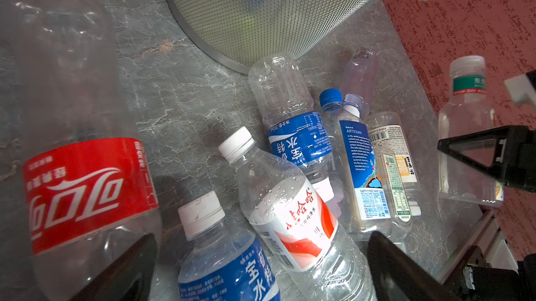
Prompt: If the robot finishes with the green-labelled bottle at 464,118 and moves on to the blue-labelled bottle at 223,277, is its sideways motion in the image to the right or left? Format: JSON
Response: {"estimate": "left"}

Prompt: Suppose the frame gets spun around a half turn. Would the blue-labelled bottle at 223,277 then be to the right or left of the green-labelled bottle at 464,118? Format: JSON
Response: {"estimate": "right"}

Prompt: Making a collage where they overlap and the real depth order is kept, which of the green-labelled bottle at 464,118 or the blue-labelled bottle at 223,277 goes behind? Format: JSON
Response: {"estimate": "the green-labelled bottle"}

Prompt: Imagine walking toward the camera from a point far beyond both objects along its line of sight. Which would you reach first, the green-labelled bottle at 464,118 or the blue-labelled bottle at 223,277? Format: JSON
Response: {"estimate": "the green-labelled bottle"}

